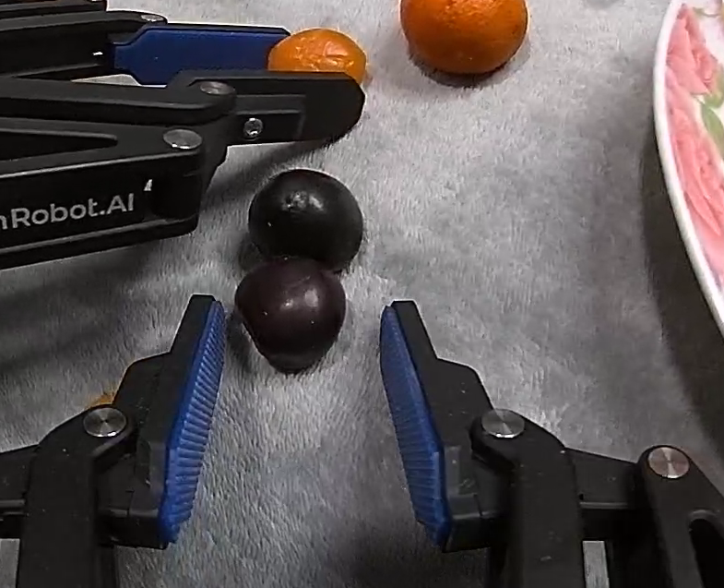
(1) Can you tell me whether the spot at pixel (292, 510) or the spot at pixel (614, 77) is closer to the camera?
Solution: The nearer one is the spot at pixel (292, 510).
(2) What is the Euclidean distance between the spot at pixel (643, 137) and the spot at pixel (335, 383)?
Solution: Estimated: 10.1 cm.
(3) Can you tell how far the spot at pixel (275, 293) is from the camera?
Solution: Roughly 11.8 cm from the viewpoint.
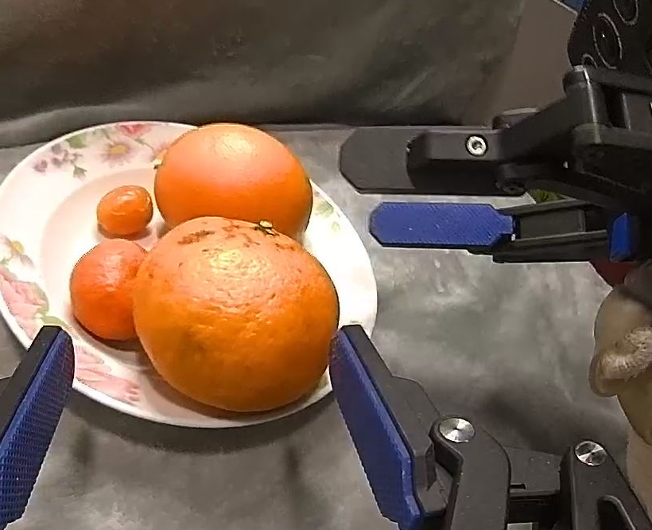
(4) Can you tell me whether the spot at pixel (117, 56) or the spot at pixel (224, 413) is closer to the camera?
Solution: The nearer one is the spot at pixel (224, 413).
(5) What is the Euclidean distance between the spot at pixel (117, 56) and the spot at pixel (114, 12)?
Solution: Estimated: 3.2 cm.
(6) Can you tell how far the spot at pixel (584, 63) is from the camera?
Solution: Roughly 19.1 cm from the viewpoint.
